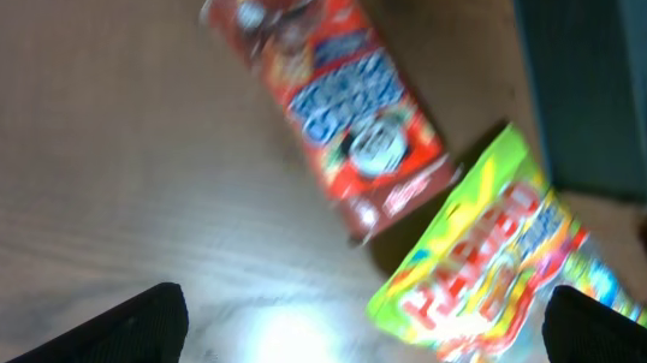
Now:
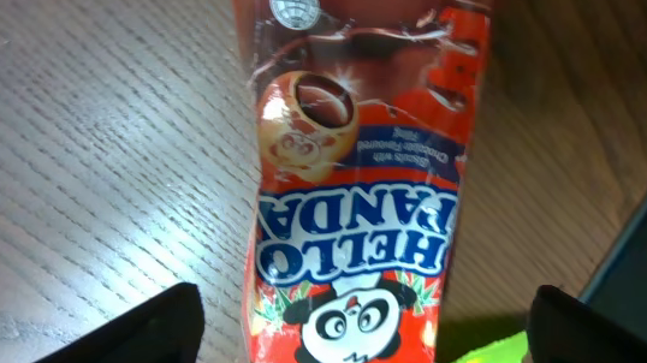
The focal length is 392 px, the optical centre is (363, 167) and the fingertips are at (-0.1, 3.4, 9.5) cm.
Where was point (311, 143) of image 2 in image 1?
[294, 66]
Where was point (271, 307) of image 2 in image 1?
[329, 157]
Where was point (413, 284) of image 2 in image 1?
[393, 111]
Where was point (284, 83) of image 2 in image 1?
[267, 48]
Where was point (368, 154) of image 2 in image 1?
[323, 58]
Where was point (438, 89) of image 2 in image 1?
[335, 13]
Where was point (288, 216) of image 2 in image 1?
[305, 106]
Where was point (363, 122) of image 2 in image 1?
[311, 45]
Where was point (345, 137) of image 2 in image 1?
[307, 55]
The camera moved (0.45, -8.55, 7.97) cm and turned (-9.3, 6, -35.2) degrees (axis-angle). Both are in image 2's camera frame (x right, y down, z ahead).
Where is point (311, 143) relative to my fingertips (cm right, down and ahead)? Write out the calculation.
In image 1: (294, 66)
Lens distortion: small
Without the rotation = (294, 66) rotated by (9.3, -6, 35.2) degrees = (345, -40)
Parallax in y = -40 - 143 = -183 px
Pixels from centre = -40 - 167 = -207 px
Depth = (focal length × move down - pixels from centre × move ahead) / parallax = (392 × (-8.55) - (-207) × 7.97) / (-183) = (-3351.6 - (-1649.79)) / (-183) = -1701.81 / (-183) = 9.3 cm
Right of the camera = (x - centre x) × depth / focal length = (311 - 363) × 9.3 / 392 = -1.2 cm
Down from the camera = (y - centre y) × depth / focal length = (143 - 167) × 9.3 / 392 = -0.6 cm
Offset = (right, down, depth) - fingertips = (-1.2, -0.6, 9.3) - (-0.1, 3.4, 9.5) = (-1.1, -4.0, -0.2) cm
Is that point where the fingertips would close? no
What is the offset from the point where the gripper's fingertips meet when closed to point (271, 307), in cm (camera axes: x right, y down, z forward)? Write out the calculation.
In image 1: (329, 157)
Lens distortion: small
Without the rotation = (329, 157) rotated by (9.3, -6, 35.2) degrees = (320, 65)
Parallax in y = 65 - 307 = -242 px
Pixels from centre = 65 - 167 = -102 px
Depth = (focal length × move down - pixels from centre × move ahead) / parallax = (392 × (-8.55) - (-102) × 7.97) / (-242) = (-3351.6 - (-812.94)) / (-242) = -2538.66 / (-242) = 10.5 cm
Right of the camera = (x - centre x) × depth / focal length = (271 - 363) × 10.5 / 392 = -2.5 cm
Down from the camera = (y - centre y) × depth / focal length = (307 - 167) × 10.5 / 392 = 3.8 cm
Offset = (right, down, depth) - fingertips = (-2.5, 3.8, 10.5) - (-0.1, 3.4, 9.5) = (-2.4, 0.4, 1.0) cm
Is that point where the fingertips would close? maybe
